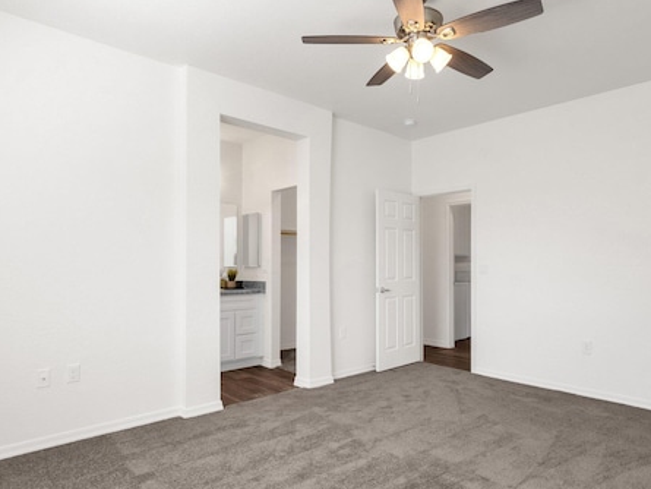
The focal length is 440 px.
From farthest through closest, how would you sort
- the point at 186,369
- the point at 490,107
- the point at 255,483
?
the point at 490,107
the point at 186,369
the point at 255,483

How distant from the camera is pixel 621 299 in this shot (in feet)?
12.3

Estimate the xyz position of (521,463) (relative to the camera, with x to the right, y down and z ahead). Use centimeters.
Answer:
(119, 133, 256)

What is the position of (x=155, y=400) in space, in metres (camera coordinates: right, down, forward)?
(-1.31, 1.22, 3.55)

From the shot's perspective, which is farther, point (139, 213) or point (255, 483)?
point (139, 213)

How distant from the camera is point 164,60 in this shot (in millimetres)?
3673

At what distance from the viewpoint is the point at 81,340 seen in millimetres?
3240

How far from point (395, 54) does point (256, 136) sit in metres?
3.72

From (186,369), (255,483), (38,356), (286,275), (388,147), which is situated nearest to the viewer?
(255,483)

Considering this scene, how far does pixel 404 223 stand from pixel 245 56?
2686 millimetres

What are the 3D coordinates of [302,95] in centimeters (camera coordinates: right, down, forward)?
(-20, -139, 427)

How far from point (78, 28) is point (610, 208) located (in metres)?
4.44

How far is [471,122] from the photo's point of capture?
4885mm

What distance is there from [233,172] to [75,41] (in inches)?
123

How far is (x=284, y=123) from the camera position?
4.29 metres

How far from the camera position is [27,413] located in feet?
9.88

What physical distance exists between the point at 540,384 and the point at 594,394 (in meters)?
0.51

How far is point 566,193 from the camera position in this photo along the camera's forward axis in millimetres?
4164

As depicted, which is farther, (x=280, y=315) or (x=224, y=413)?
(x=280, y=315)

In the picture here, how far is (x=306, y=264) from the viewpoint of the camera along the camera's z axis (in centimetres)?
449

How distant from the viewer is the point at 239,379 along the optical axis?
4774 millimetres

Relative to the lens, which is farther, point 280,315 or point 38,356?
point 280,315

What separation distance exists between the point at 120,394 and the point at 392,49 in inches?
126
